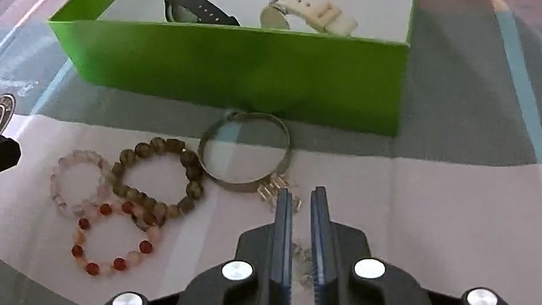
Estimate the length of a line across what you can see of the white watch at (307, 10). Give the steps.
Actual size: about 5.3 cm
Edge pixels: (266, 6), (347, 15)
Apparent size = sqrt((347 - 266)^2 + (15 - 6)^2) = 81 px
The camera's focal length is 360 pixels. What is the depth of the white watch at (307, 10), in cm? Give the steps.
Depth = focal length * actual size / apparent size = 360 * 5.3 / 81 = 23.6 cm
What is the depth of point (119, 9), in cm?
31.2
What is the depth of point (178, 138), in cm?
23.8
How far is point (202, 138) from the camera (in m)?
0.233
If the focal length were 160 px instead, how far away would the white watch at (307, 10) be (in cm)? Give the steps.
Depth = focal length * actual size / apparent size = 160 * 5.3 / 81 = 10.5 cm
